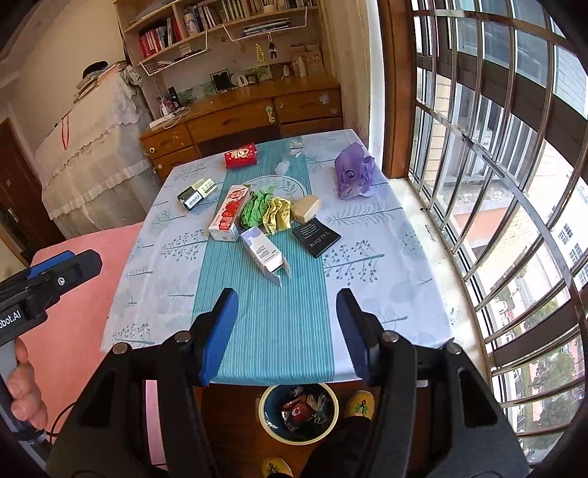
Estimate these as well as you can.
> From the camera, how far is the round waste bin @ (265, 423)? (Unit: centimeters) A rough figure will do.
That's 50 centimeters.
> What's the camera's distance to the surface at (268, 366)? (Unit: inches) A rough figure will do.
Somewhere near 11 inches.
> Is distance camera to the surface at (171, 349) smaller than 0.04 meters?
nope
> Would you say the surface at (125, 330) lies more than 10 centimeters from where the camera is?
yep
